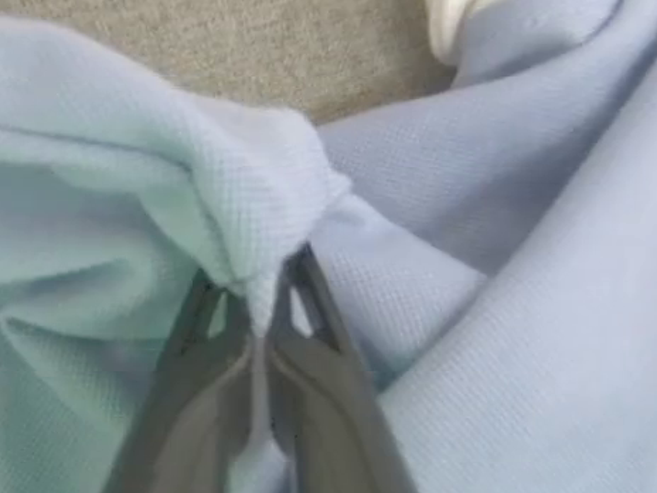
Prompt: Depth of the surface at (618, 332) from the viewer? Use centimeters.
Response: around 13.1 cm

Prompt: Answer this for the image: the surface at (349, 454) closer to the camera than the surface at (588, 353)? (Y/N)
Response: Y

Prompt: Find the depth of the surface at (61, 0). Use centimeters.
Response: around 11.5 cm

